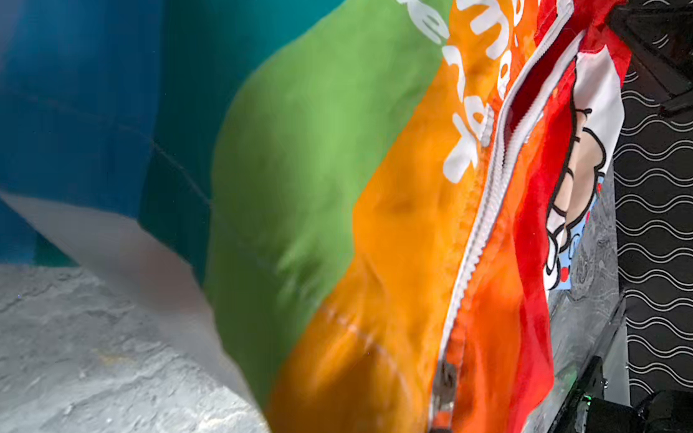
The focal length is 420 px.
The distance between the camera and the point at (616, 382) comes out to 24.5 in.
The photo places the point at (47, 316) at a depth of 5.6 in.
Of the point at (625, 380) and the point at (340, 80), the lower depth value goes to the point at (340, 80).
The point at (632, 297) appears at a camera distance of 25.9 in.
The point at (672, 385) has a depth from the camera of 24.9 in.
The vector from the point at (625, 380) to the point at (616, 382) has a length of 3.2 in.
